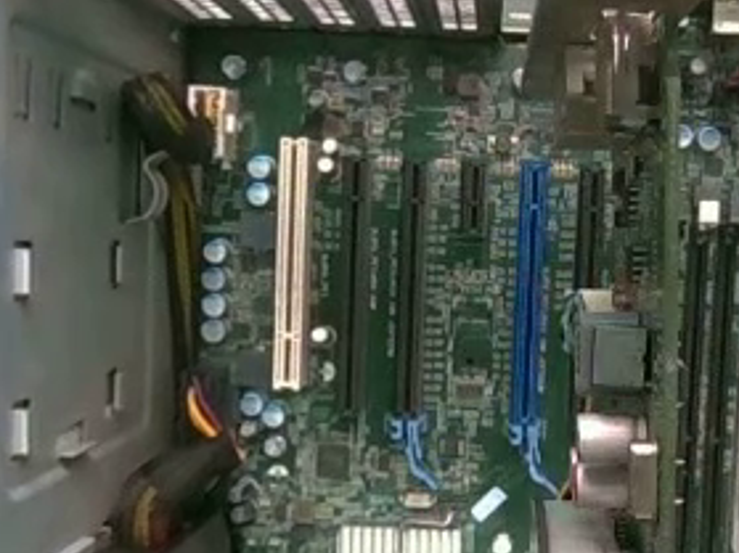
| point <83, 210> distance to camera | 0.30 m |
| farther from camera (point <422, 46> vs point <17, 78>) | Point <422, 46> |
| point <56, 329> vs point <250, 377> nearer camera | Point <56, 329> |
| point <9, 342> vs point <226, 25> farther | Point <226, 25> |
